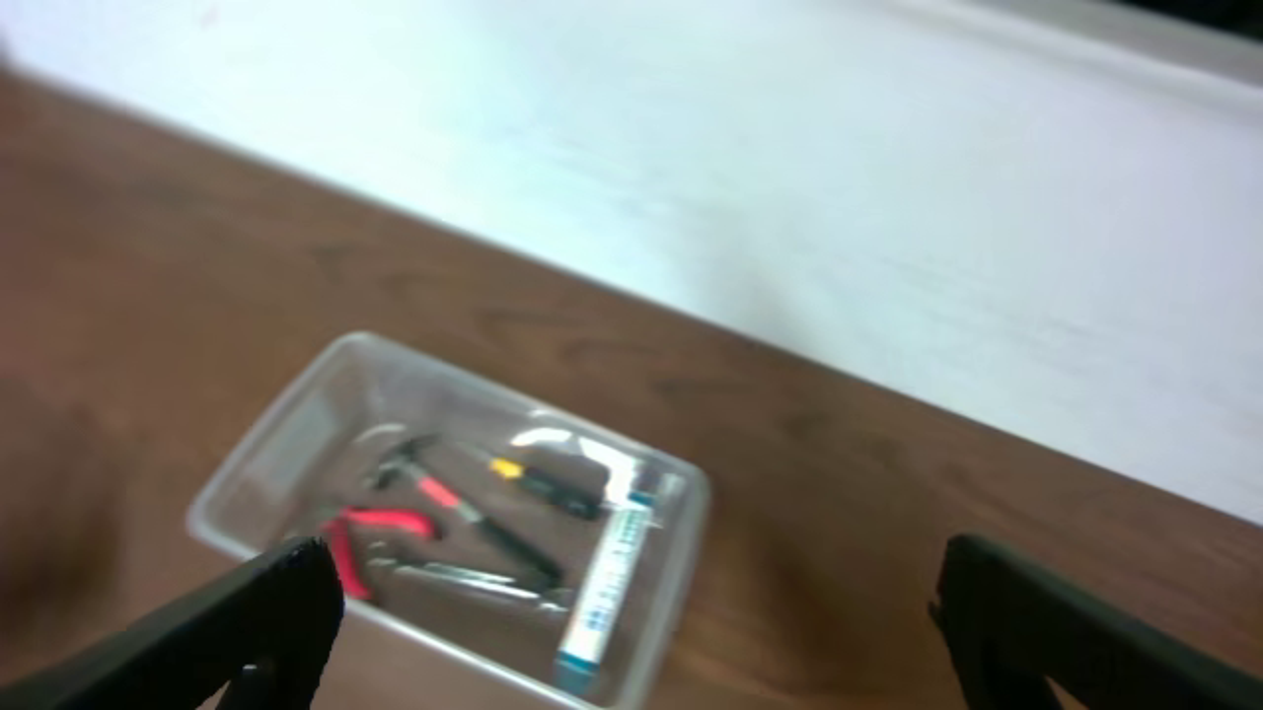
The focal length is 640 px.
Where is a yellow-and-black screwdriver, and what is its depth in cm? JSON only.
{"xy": [541, 484], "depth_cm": 57.4}
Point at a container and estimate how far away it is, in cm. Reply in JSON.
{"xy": [391, 434], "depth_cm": 58.6}
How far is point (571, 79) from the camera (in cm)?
56.2
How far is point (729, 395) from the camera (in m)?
0.67
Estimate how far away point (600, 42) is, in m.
0.53
